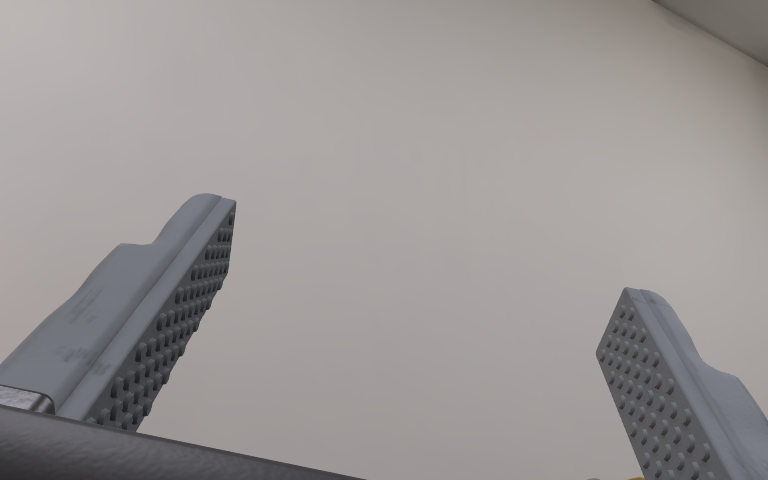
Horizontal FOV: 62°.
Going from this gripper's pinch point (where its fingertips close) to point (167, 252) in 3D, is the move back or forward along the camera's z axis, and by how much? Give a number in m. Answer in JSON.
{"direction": "back", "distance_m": 0.035}

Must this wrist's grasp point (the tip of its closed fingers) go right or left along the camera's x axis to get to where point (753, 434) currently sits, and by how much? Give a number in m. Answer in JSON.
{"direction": "right", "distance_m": 0.052}

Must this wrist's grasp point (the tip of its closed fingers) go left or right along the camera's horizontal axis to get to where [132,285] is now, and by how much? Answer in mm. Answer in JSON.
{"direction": "left", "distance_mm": 51}

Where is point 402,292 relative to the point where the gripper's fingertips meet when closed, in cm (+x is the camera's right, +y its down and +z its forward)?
(2.6, 9.0, 105.9)

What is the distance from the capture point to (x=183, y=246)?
0.122m

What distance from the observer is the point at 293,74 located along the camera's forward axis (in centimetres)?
123.7

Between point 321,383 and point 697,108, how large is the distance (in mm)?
1358

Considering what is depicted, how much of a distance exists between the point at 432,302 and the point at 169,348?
113.2 centimetres

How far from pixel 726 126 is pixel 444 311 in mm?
1147

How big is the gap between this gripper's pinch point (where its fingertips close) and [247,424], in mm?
939

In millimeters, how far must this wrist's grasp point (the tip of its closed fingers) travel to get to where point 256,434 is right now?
943

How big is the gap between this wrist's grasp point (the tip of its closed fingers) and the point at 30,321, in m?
0.935

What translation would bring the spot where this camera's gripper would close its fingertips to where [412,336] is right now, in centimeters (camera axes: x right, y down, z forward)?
(4.4, 17.0, 104.3)

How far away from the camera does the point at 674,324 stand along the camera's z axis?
0.446ft

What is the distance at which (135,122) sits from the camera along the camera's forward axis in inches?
42.22

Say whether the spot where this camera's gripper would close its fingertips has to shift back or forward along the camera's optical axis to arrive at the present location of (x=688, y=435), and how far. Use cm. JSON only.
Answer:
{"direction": "back", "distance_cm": 4.3}

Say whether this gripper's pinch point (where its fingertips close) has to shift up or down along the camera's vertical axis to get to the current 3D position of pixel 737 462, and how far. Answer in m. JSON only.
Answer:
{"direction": "down", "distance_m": 0.025}

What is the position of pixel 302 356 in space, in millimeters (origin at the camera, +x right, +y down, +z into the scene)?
(-138, 197, 1090)

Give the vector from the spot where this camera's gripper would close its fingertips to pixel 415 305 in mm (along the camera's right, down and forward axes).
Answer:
(50, 115, 1064)

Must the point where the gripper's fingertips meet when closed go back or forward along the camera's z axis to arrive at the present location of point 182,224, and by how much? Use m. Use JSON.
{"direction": "back", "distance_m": 0.023}
